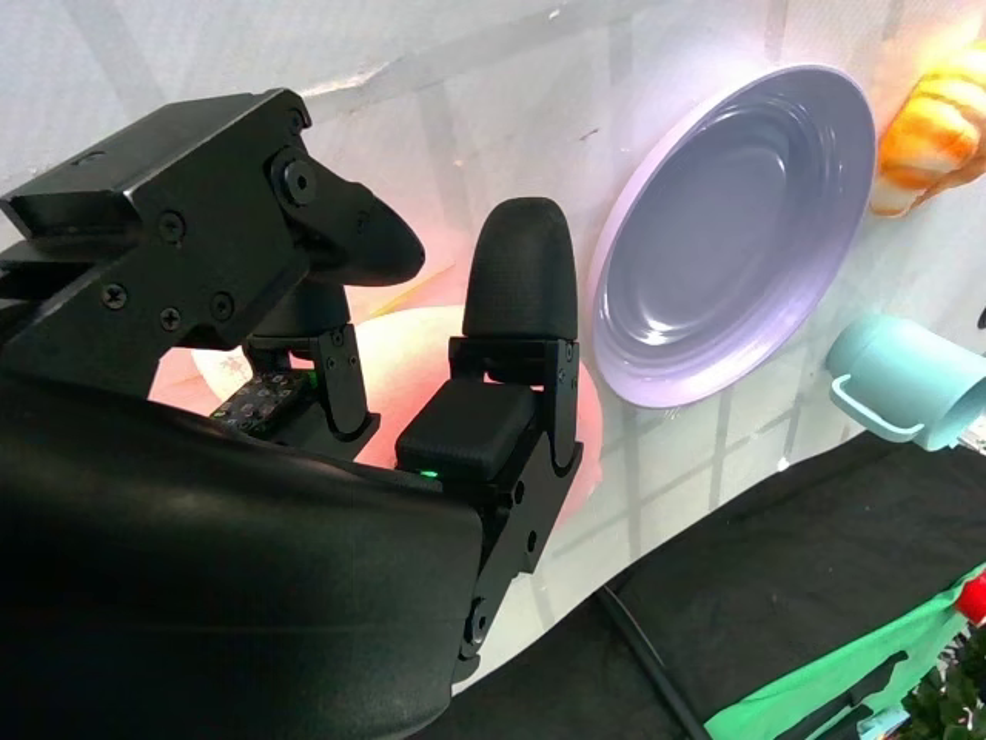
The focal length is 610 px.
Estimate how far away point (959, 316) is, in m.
0.60
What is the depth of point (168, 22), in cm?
17.5
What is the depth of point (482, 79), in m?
0.23
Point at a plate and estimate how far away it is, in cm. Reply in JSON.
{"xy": [731, 230], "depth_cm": 35.1}
